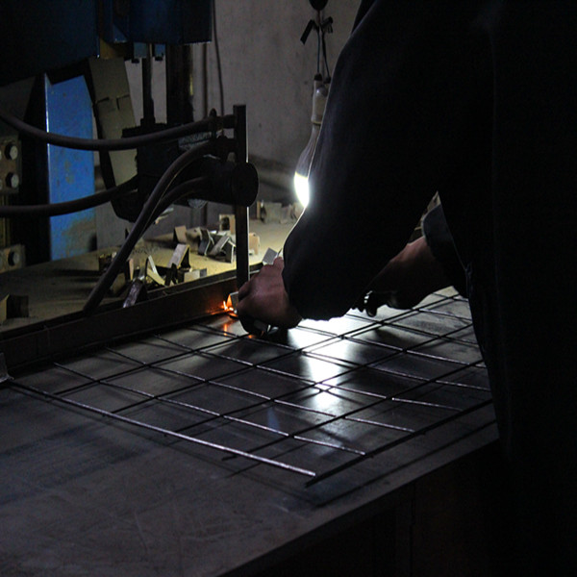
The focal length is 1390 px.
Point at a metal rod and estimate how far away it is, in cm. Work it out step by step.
Pixel: (163, 430)
Opposite edges: (13, 384), (313, 476)
Size in pixels = sqrt((313 - 13)^2 + (476 - 384)^2) = 314 px
Real size ≈ 48.0 cm
Depth = focal length * real size / size in pixels = 1390 * 48.0 / 314 = 212.5 cm
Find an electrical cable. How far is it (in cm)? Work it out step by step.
Pixel: (142, 223)
Opposite edges: (85, 312), (206, 142)
Size in pixels = sqrt((206 - 85)^2 + (312 - 142)^2) = 209 px
Real size ≈ 37.1 cm
Depth = focal length * real size / size in pixels = 1390 * 37.1 / 209 = 246.7 cm
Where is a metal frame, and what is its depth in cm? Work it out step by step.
Pixel: (250, 385)
Opposite edges: (12, 385), (485, 381)
Size in pixels = sqrt((485 - 12)^2 + (385 - 381)^2) = 473 px
Real size ≈ 78.3 cm
Depth = focal length * real size / size in pixels = 1390 * 78.3 / 473 = 230.1 cm
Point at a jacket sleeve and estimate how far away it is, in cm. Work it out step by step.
Pixel: (444, 247)
Opposite edges: (429, 211), (464, 295)
Size in pixels = sqrt((464 - 429)^2 + (295 - 211)^2) = 91 px
Real size ≈ 16.1 cm
Depth = focal length * real size / size in pixels = 1390 * 16.1 / 91 = 245.9 cm
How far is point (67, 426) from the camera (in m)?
2.170
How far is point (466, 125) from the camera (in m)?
1.998
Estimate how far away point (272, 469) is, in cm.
202.4
